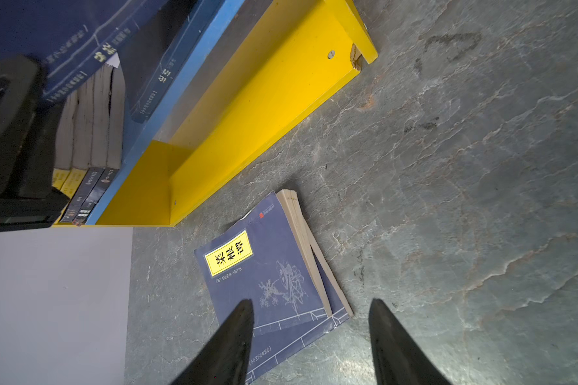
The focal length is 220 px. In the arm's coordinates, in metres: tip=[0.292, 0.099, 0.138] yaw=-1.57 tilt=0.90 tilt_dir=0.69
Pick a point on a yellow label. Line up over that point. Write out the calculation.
Yellow label: pixel (228, 255)
Where the gripper would land: (398, 270)
Error right in the picture: about -0.225 m
Error up in the picture: about 0.000 m
Picture right, in the arm's axes = (cos(yaw), sin(yaw)) = (cos(-1.57), sin(-1.57)) = (0.001, -1.000)
Picture up, in the arm's axes = (-sin(yaw), cos(yaw)) = (1.000, 0.001)
Move = error right * picture right + error up * picture up = -0.225 * (0.001, -1.000) + 0.000 * (1.000, 0.001) = (0.000, 0.225) m
Target = tip + move = (0.292, 0.099) + (0.000, 0.225) = (0.292, 0.324) m
Distance to move = sqrt(0.000^2 + 0.225^2) = 0.225 m
Lined up already (within 0.02 m)? 0.225 >= 0.02, so no
